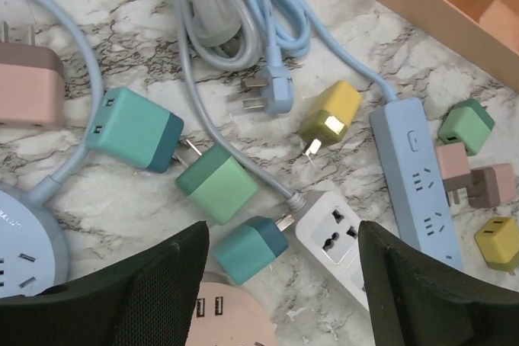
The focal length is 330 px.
Q1. Which one is farther, camera-wise: the white strip or the teal plug?
A1. the white strip

Q2. 5 cm: is the teal plug wider than that?
A2. no

Q3. What's the distance from my viewpoint to the blue round socket? Round it.
A3. 18 cm

